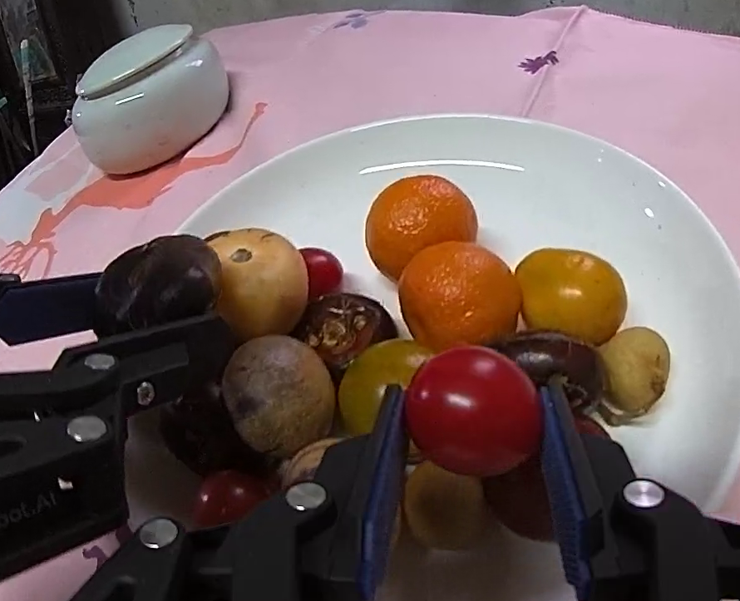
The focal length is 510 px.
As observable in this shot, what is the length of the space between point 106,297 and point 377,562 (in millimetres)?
112

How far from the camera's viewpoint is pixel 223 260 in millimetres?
174

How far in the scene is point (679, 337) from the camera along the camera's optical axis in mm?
166

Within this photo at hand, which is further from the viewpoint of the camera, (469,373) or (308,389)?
(308,389)

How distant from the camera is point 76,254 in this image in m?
0.314

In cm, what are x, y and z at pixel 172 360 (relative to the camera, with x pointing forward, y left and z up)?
(12.1, 5.0, -1.5)

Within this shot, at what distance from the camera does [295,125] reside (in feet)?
1.117

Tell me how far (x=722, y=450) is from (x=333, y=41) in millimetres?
452

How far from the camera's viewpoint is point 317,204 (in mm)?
268

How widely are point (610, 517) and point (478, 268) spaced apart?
106 mm

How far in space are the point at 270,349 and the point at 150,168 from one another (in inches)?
11.42

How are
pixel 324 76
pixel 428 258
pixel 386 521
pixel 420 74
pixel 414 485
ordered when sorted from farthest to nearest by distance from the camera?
1. pixel 324 76
2. pixel 420 74
3. pixel 428 258
4. pixel 414 485
5. pixel 386 521

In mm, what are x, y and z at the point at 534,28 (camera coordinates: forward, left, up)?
(379, -133, 235)

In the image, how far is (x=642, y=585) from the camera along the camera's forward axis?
0.192 ft

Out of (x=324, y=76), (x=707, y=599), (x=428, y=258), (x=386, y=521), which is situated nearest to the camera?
(x=707, y=599)

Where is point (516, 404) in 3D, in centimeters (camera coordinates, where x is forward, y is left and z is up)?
(10.6, -3.1, -2.3)

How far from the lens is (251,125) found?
0.358 m

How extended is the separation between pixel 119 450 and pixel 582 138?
0.234 meters

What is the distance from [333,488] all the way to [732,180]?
0.258 meters

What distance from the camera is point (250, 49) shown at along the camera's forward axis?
1.576 ft

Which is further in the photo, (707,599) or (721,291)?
(721,291)

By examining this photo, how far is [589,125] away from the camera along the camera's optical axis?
26.9cm

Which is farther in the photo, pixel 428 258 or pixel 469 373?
pixel 428 258
